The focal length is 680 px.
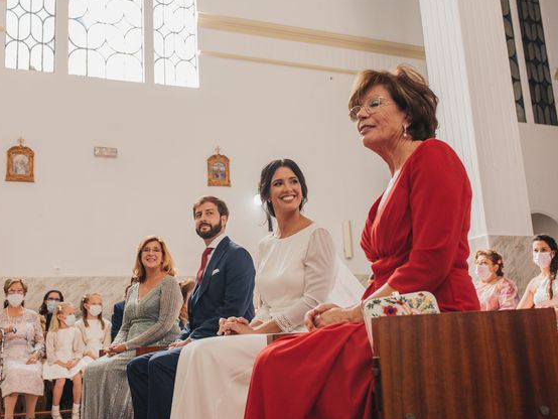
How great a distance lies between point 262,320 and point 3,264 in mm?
5747

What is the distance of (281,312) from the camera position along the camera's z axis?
350cm

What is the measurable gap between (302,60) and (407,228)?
883 cm

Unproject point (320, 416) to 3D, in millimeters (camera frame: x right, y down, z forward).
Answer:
(123, 611, 2005)

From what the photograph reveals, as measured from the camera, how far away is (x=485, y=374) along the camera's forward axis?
1888 mm

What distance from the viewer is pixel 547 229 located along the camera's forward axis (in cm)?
1183

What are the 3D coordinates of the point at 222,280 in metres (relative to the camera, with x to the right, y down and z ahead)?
(-0.35, 0.43, 4.14)

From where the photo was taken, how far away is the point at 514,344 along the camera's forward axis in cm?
191

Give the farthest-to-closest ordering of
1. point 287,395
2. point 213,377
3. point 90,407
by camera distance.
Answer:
point 90,407, point 213,377, point 287,395

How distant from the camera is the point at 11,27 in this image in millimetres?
9231

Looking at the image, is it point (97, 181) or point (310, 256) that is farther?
point (97, 181)

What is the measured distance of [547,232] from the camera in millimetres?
11793

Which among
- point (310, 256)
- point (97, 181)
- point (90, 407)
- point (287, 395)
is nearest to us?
point (287, 395)

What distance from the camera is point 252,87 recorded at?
406 inches

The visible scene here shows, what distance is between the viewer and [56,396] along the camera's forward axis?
7164mm

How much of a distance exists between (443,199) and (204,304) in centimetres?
231

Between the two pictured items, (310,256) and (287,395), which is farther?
(310,256)

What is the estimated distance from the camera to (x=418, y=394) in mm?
1848

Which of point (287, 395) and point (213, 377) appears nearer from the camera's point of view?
point (287, 395)

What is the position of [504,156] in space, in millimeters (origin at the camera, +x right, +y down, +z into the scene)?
(2928, -688, 8848)

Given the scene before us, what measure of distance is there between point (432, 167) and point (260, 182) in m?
1.73

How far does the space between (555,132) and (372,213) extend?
1070cm

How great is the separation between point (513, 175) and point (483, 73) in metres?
1.43
